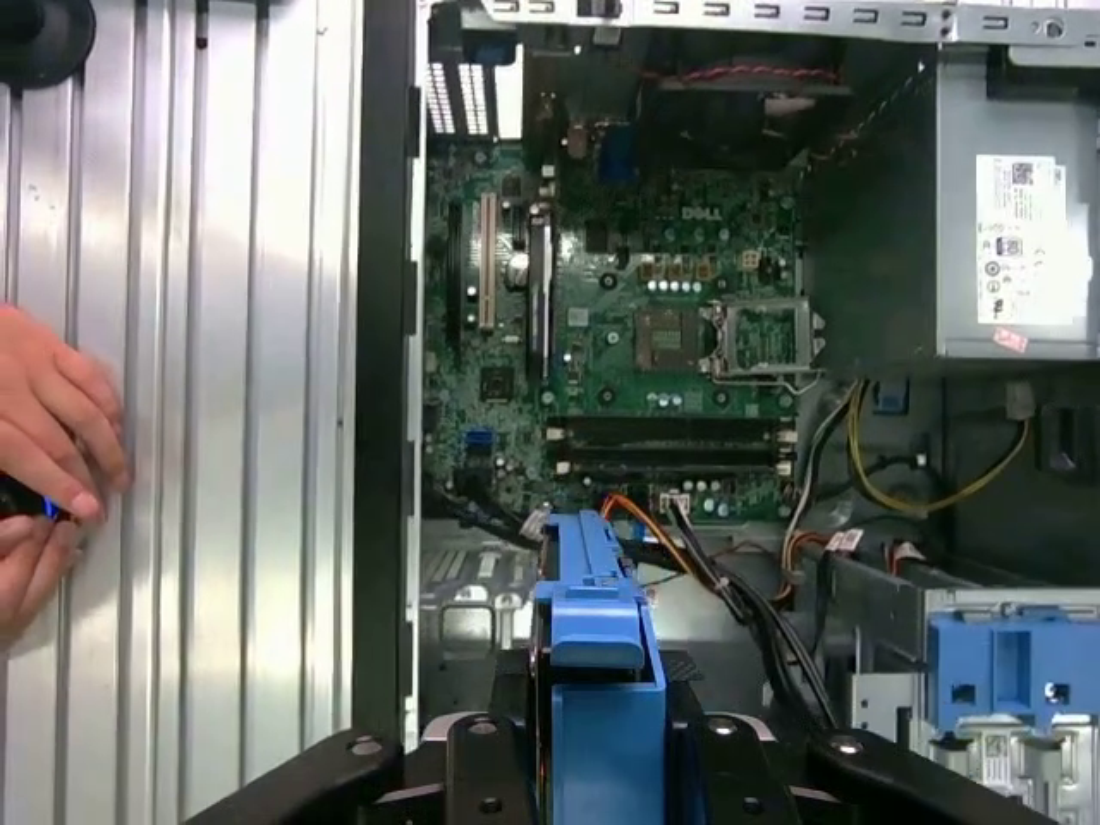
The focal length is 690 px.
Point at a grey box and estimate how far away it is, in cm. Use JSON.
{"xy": [1014, 188], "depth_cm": 31.1}
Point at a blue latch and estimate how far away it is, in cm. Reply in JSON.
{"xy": [1014, 669], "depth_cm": 29.9}
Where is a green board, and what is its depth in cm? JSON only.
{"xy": [653, 344], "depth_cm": 44.2}
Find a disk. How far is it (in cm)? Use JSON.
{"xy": [590, 593], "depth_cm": 14.0}
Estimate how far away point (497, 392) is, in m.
0.438
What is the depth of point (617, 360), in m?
0.444
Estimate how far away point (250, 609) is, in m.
0.456
